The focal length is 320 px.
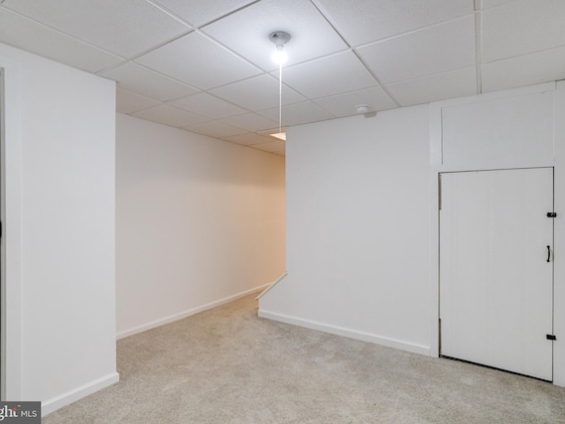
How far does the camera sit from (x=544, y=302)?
249 cm

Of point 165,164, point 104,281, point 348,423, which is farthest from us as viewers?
point 165,164

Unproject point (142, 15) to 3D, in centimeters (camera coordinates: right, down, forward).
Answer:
(-73, -103, 168)

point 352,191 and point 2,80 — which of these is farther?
point 352,191

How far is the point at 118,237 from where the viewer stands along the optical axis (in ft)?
11.4

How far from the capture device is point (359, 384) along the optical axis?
8.08 feet

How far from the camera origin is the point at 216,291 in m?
4.56

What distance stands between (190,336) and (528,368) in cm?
314

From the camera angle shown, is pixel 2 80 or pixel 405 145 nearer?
pixel 2 80

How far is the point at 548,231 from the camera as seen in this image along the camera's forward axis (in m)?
2.47

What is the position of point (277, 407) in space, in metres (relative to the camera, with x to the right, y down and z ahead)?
(-0.03, 1.35, 2.19)

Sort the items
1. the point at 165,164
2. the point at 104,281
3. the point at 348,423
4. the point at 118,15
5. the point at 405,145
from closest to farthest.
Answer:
the point at 118,15 < the point at 348,423 < the point at 104,281 < the point at 405,145 < the point at 165,164

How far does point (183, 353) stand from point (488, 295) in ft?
9.26

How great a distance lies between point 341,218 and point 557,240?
187 cm

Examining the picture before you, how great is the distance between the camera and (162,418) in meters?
2.07

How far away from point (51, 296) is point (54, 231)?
0.44 metres

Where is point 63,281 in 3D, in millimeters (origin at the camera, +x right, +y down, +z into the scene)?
(-1530, 485, 2247)

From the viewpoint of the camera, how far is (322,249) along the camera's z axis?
12.1 ft

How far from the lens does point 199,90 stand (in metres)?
2.73

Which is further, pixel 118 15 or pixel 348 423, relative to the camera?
pixel 348 423

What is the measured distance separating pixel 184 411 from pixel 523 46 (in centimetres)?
319

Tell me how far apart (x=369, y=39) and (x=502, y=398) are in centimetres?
264

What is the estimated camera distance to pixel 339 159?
355cm
